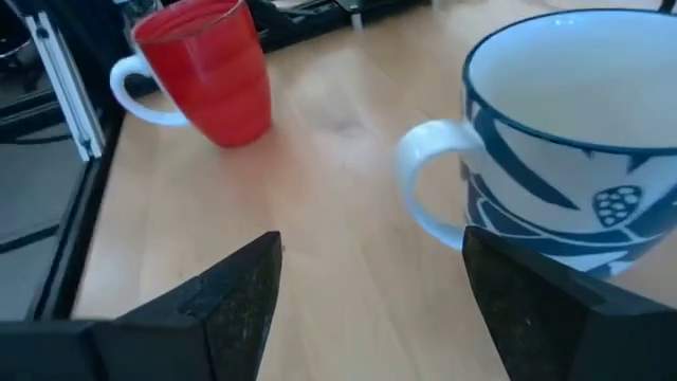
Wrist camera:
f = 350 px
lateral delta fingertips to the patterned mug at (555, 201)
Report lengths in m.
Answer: Right 0.057 meters.
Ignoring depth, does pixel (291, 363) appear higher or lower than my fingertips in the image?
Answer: Lower.
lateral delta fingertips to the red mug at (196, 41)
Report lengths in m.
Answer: Left 0.107 meters.
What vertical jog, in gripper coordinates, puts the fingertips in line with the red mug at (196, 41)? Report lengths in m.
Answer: Up 0.068 meters.
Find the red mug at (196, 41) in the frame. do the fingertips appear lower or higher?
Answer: Lower.
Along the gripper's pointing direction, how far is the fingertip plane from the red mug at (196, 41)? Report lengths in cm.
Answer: 15.4 centimeters.
